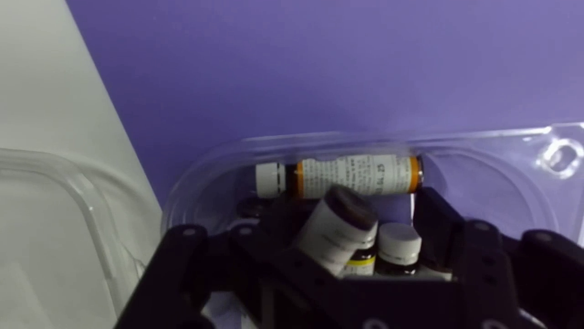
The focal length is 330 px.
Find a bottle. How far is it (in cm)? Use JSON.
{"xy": [398, 238], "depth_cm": 16.8}
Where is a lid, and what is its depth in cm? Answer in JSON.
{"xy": [67, 268], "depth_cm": 19.0}
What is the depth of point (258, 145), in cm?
17.1
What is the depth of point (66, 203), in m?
0.178
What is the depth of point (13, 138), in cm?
16.7
